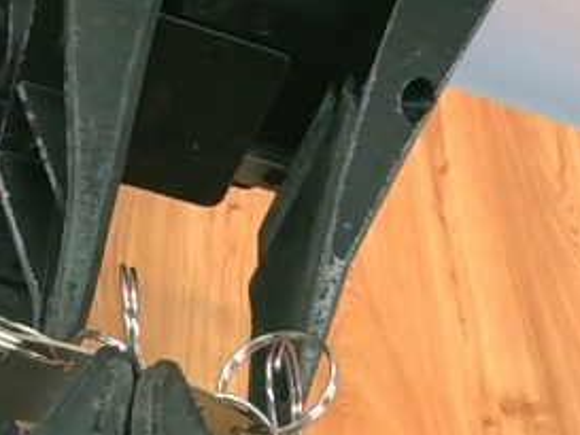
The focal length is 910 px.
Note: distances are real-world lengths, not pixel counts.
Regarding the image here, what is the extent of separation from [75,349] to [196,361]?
1.198ft

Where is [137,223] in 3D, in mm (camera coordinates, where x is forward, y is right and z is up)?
(555, -95, -4)

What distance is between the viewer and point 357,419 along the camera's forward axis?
52.8 cm

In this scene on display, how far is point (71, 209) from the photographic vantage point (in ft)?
0.566

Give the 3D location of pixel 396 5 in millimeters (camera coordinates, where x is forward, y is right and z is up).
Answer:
(190, 21, 43)

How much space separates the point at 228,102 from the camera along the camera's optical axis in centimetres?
22.0

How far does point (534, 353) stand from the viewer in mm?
626

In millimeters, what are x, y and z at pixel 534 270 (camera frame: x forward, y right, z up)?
(685, 173, -39)

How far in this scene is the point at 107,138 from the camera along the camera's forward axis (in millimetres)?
175

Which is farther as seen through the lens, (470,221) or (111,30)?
(470,221)

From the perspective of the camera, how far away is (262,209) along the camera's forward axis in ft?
2.007

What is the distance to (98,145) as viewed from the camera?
0.571 feet

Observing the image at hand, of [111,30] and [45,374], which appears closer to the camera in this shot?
[45,374]

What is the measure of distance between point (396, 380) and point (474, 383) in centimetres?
5.8

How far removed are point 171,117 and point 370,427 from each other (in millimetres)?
346

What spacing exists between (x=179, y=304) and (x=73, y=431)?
428 mm

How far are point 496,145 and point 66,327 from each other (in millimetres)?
646

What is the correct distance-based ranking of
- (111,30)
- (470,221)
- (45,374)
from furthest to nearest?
(470,221), (111,30), (45,374)

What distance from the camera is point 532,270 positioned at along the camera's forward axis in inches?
26.90

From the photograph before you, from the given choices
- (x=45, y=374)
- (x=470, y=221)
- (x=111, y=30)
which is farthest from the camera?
(x=470, y=221)

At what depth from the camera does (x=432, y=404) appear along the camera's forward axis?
1.832ft

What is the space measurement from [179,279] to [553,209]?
343 mm
